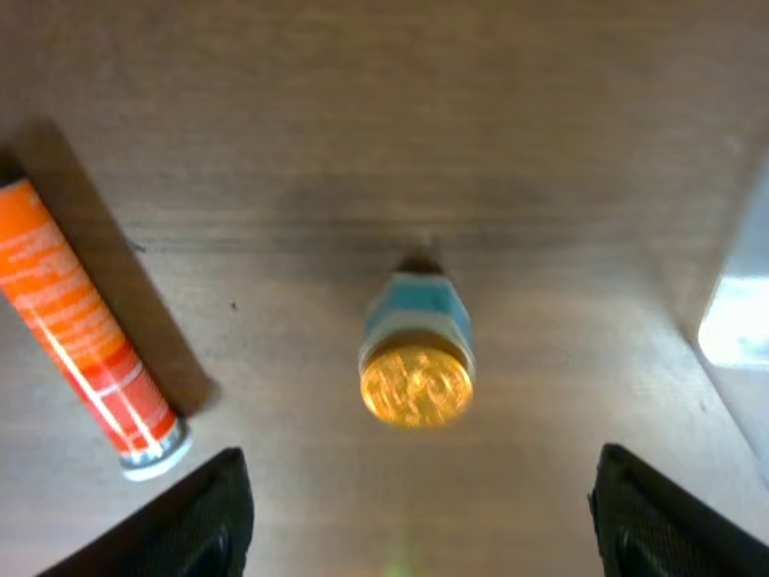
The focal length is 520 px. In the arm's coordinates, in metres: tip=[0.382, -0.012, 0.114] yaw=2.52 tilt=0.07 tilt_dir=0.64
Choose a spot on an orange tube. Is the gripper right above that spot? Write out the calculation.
Orange tube: pixel (4, 223)
Where the gripper would land: (433, 216)
Gap right in the image ≈ -0.152 m
Gap up in the image ≈ 0.006 m
Image right, in the arm's axes = (cos(yaw), sin(yaw)) = (cos(2.52), sin(2.52)) = (-0.813, 0.582)
Image up, in the arm's axes = (-sin(yaw), cos(yaw)) = (-0.582, -0.813)
Move = gap right × image right + gap up × image up = -0.152 × (-0.813, 0.582) + 0.006 × (-0.582, -0.813) = (0.120, -0.093) m
Goal = tip + move = (0.382, -0.012) + (0.120, -0.093) = (0.502, -0.105) m
Distance to move = √(0.120² + (-0.093)²) = 0.152 m
Lined up (within 0.02 m)? 0.152 ≥ 0.02, so no
